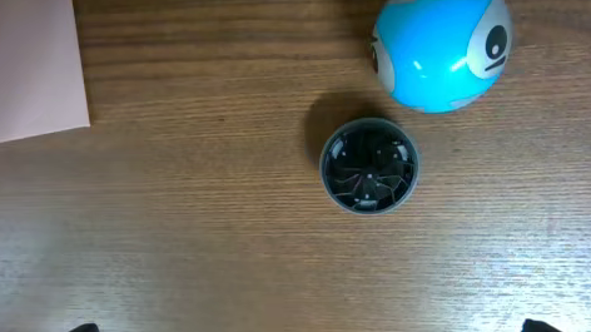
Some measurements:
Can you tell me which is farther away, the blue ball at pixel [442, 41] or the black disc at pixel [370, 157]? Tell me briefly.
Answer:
I think the black disc.
